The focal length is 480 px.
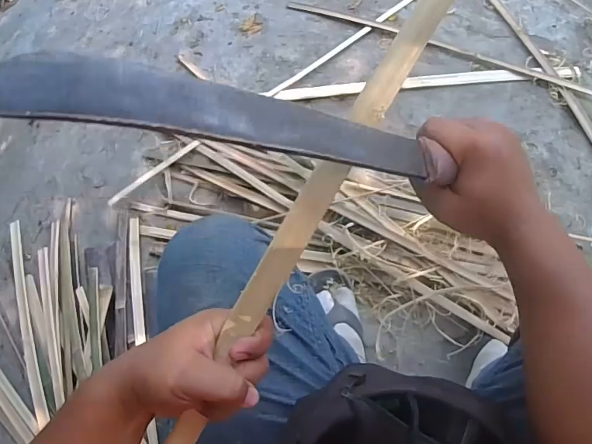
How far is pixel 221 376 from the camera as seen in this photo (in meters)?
0.30

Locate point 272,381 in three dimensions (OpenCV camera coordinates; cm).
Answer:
(-2.5, 15.9, 45.8)

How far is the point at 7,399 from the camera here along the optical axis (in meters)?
0.80

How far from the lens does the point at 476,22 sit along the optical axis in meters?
1.05

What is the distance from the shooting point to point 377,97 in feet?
1.00

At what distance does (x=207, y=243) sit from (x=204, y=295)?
0.199 feet

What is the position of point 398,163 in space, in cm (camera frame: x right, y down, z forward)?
(6.8, -3.9, 31.2)

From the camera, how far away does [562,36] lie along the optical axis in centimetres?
98.4

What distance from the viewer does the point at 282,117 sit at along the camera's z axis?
254mm

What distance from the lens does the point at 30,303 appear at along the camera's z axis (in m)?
0.91

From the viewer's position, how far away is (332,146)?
277 mm

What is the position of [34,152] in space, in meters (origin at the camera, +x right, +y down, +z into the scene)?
(-0.686, -0.175, 1.102)

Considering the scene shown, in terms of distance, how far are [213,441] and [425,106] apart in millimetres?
816

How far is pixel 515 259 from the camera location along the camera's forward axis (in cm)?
34.3
